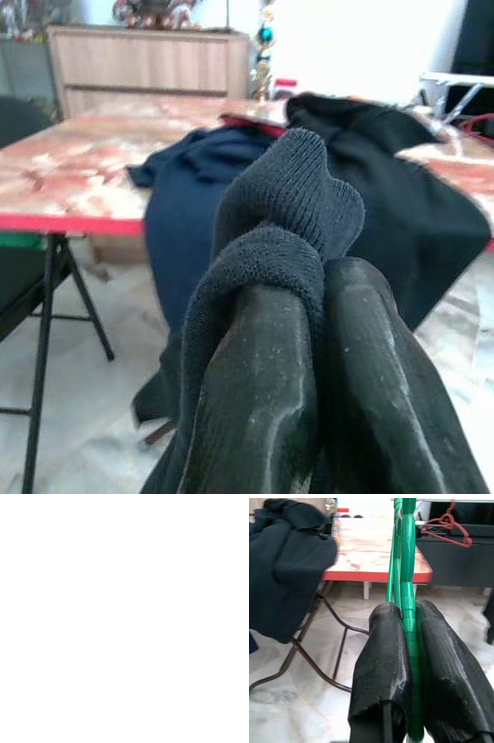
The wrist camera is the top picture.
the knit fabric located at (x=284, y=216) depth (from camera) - 3 in.
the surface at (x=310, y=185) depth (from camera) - 4 in.
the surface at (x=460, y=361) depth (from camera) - 50 in.
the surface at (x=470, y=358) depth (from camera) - 50 in.
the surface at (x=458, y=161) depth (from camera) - 26 in.
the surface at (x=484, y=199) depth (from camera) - 20 in.
